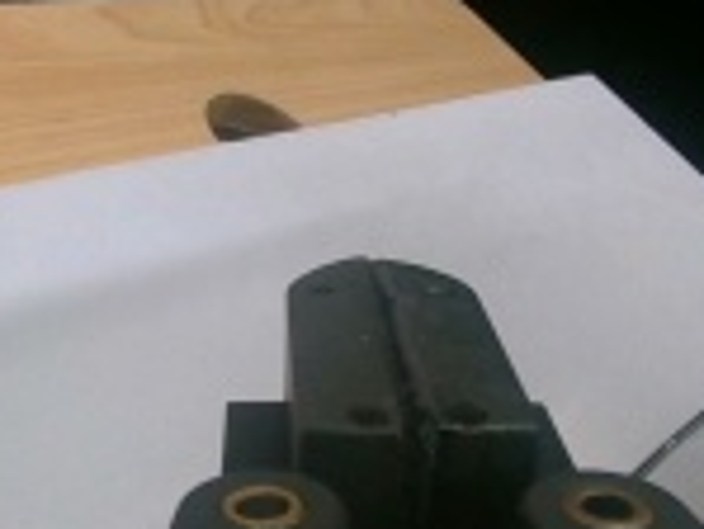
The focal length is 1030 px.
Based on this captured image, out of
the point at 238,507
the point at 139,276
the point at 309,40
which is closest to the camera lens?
the point at 238,507

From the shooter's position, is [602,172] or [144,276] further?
[602,172]

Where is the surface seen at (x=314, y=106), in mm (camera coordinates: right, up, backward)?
(-17, 67, -442)

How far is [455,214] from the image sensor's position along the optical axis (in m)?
0.40

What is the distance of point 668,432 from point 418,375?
0.30 m

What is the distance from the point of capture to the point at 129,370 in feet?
0.83

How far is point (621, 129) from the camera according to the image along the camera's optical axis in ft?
1.79

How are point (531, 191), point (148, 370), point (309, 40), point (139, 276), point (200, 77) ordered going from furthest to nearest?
1. point (309, 40)
2. point (531, 191)
3. point (200, 77)
4. point (139, 276)
5. point (148, 370)

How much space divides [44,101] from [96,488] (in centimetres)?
17.2

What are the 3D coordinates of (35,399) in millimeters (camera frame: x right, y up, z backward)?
(-74, -31, -231)

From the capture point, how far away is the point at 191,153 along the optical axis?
1.091 feet

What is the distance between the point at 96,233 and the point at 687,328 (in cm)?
25.8

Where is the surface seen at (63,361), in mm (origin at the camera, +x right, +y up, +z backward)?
(-70, -24, -244)

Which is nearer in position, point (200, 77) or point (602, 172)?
point (200, 77)

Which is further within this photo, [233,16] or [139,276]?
[233,16]

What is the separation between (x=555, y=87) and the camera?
0.54 meters

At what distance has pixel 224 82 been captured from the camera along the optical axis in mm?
419

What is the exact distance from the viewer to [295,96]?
0.44m

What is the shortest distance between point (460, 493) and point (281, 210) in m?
0.26

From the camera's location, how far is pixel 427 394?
90mm

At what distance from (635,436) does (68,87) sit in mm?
231

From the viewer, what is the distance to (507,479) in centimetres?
8.5

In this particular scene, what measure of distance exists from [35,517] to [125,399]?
4.3cm
